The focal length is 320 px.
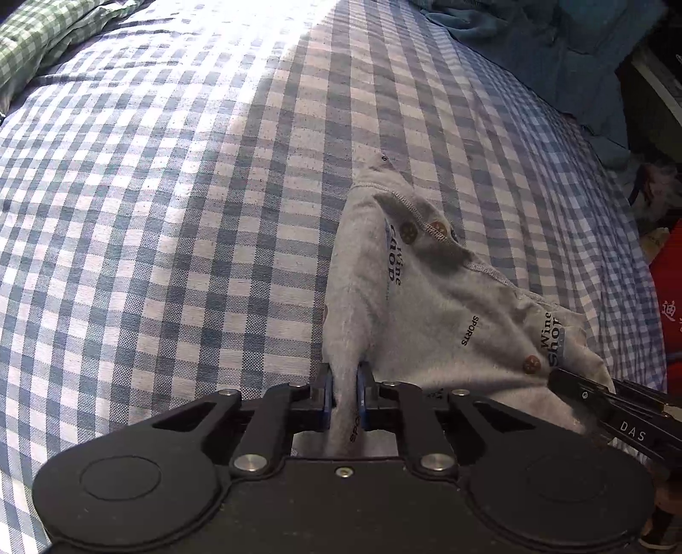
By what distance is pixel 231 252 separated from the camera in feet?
0.640

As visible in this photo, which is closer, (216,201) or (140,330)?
(140,330)

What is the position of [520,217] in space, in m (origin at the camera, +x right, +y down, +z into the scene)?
(0.214, -0.093, 0.340)

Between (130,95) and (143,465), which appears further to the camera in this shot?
(130,95)

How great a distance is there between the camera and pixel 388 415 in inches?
3.86

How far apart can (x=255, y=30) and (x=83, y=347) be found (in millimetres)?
403

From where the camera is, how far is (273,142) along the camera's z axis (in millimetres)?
239

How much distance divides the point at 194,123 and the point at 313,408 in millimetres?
246

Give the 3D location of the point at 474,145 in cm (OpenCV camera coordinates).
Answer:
(16.8, -19.2, 35.7)

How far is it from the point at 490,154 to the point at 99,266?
1.450 ft

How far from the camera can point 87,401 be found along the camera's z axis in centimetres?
13.2

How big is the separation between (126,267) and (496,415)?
207 mm

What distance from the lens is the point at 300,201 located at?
228 millimetres

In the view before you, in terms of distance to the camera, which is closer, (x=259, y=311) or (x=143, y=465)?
(x=143, y=465)

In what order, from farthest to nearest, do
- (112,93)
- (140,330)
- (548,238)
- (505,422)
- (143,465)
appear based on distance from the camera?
(548,238) → (112,93) → (140,330) → (505,422) → (143,465)

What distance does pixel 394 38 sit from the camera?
1.342 ft

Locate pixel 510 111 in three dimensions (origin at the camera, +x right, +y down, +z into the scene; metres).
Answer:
(0.304, -0.335, 0.458)

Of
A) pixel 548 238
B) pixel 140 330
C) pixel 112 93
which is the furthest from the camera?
pixel 548 238

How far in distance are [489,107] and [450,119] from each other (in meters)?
0.153

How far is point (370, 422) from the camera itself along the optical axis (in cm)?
10.0

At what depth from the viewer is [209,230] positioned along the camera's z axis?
7.62 inches

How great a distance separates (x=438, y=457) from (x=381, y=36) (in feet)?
1.867

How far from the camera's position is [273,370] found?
183mm
